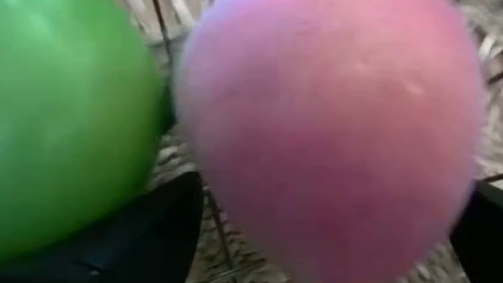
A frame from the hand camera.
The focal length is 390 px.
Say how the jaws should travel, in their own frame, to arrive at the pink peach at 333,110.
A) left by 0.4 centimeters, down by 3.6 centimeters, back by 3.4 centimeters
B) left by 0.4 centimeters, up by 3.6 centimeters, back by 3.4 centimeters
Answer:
B
